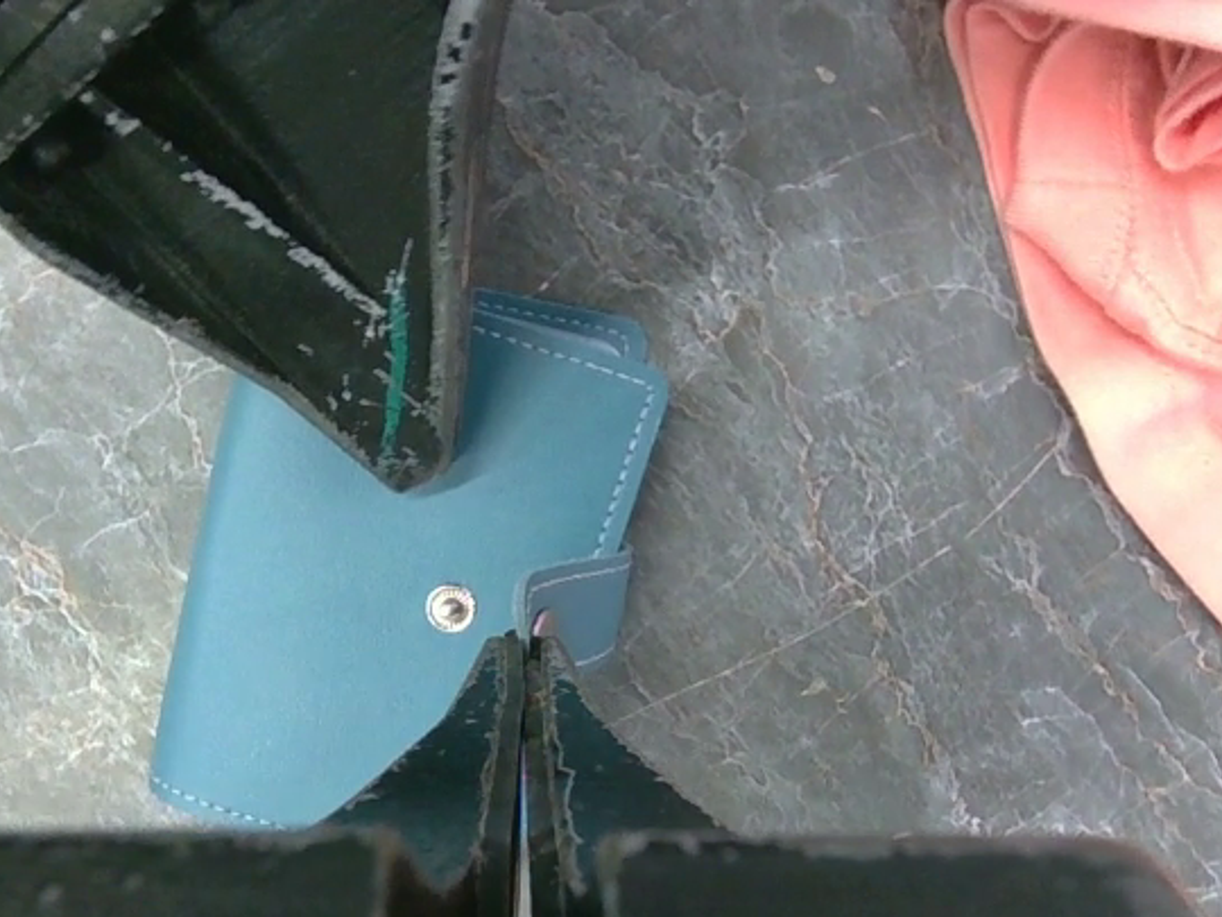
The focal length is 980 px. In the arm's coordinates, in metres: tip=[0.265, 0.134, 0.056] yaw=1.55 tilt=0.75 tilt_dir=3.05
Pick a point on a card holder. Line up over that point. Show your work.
Card holder: pixel (358, 583)
Spot straight below the gripper: (517, 617)
Error right in the image ~ -0.028 m
Error up in the image ~ 0.006 m
Image right, in the arm's axes = (cos(yaw), sin(yaw)) = (cos(1.55), sin(1.55)) = (0.021, 1.000)
Image up, in the arm's axes = (-sin(yaw), cos(yaw)) = (-1.000, 0.021)
Move = error right * image right + error up * image up = -0.028 * (0.021, 1.000) + 0.006 * (-1.000, 0.021) = (-0.007, -0.028) m
Target = tip + move = (0.265, 0.134) + (-0.007, -0.028) = (0.258, 0.106) m
Distance to move = sqrt((-0.007)**2 + (-0.028)**2) = 0.029 m
Lined up before moving (within 0.02 m)? 0.029 >= 0.02, so no
